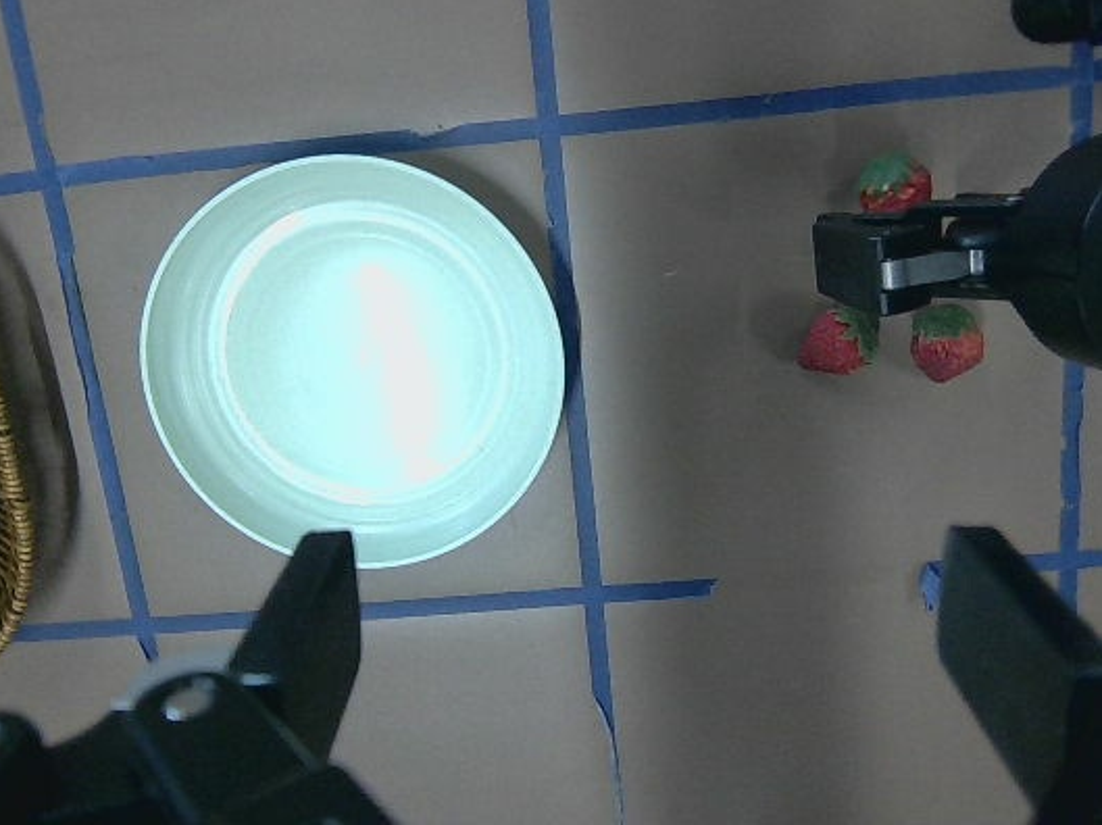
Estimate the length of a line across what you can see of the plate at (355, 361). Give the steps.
Real span ≈ 19.5 cm
Opposite edges: (142, 320), (562, 397)
Apparent span = sqrt((562 - 142)^2 + (397 - 320)^2) = 427 px
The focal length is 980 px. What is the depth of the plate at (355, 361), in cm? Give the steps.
Distance = focal length * real span / apparent span = 980 * 19.5 / 427 = 44.8 cm
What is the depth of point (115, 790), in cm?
9.3
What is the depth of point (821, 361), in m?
0.44
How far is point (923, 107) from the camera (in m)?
0.43
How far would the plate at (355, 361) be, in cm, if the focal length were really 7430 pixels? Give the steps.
Distance = focal length * real span / apparent span = 7430 * 19.5 / 427 = 339.3 cm
